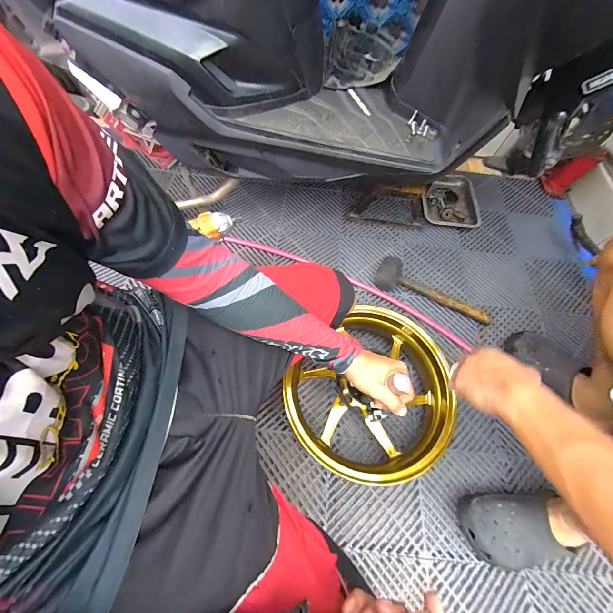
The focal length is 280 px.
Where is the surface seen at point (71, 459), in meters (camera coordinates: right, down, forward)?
(-0.204, 0.133, 0.240)

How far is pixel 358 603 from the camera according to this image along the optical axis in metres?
0.257

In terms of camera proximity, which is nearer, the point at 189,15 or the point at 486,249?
the point at 189,15

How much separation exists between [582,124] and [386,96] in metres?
0.808

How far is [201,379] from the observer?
1.251 feet

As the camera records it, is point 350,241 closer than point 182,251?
No

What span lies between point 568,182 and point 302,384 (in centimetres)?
119.2

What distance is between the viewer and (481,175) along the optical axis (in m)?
1.054

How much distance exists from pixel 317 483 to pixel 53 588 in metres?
0.436

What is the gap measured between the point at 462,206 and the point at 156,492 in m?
1.087

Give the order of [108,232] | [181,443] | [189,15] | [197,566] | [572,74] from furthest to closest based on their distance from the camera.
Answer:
[572,74] > [189,15] > [181,443] > [197,566] > [108,232]

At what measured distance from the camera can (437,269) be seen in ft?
2.767

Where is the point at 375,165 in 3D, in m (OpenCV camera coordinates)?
(0.143, -0.293, 0.572)

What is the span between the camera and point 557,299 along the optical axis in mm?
819

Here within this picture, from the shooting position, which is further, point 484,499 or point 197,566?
point 484,499

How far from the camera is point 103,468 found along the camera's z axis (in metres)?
0.274

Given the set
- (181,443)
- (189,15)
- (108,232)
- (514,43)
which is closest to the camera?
(108,232)

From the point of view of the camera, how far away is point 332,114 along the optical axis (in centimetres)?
57.7

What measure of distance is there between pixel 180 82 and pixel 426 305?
745 millimetres

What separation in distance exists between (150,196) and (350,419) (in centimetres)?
58.9

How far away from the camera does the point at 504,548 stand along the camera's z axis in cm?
51.5

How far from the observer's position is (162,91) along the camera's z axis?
0.471m

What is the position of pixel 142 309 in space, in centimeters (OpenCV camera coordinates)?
(-24.2, 0.4, 40.5)
